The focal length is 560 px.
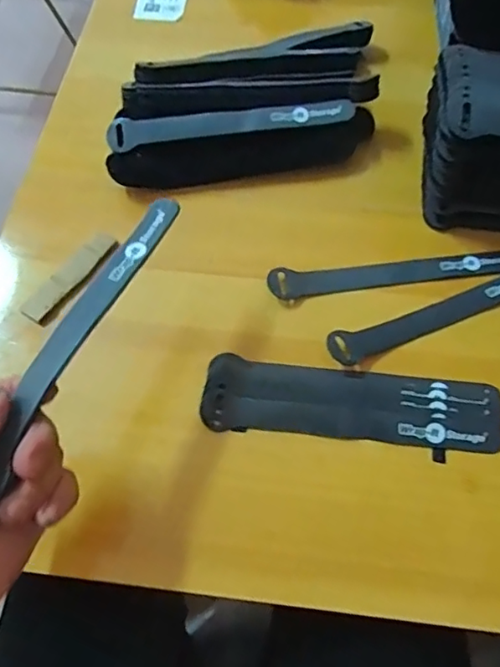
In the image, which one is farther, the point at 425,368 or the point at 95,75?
the point at 95,75

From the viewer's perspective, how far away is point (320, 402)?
1.260 feet

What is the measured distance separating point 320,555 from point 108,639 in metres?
0.23

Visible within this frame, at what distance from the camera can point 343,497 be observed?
364mm

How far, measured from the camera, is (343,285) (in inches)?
16.68

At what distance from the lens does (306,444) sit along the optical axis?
1.235 ft

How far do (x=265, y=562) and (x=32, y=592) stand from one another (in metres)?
0.21

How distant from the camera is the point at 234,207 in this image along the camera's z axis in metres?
0.46

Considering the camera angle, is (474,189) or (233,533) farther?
(474,189)

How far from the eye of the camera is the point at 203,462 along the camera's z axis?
1.225 ft

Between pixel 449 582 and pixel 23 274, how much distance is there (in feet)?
1.18

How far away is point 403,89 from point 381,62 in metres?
0.04

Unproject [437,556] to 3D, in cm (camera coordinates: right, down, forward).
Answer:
(11.5, 13.7, 34.3)

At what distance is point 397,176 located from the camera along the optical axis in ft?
1.55

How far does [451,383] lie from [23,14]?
5.385ft

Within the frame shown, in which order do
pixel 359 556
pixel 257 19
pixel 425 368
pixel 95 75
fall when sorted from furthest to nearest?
pixel 257 19, pixel 95 75, pixel 425 368, pixel 359 556

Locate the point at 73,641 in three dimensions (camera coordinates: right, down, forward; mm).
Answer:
(-142, 248, 459)

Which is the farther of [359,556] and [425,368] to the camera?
[425,368]

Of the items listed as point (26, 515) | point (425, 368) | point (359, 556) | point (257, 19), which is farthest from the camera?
point (257, 19)

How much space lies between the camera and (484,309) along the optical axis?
1.356 ft

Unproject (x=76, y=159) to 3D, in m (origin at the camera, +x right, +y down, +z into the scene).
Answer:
(-0.146, -0.147, 0.478)

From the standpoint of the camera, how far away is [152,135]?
0.45m

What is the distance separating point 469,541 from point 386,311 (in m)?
0.16
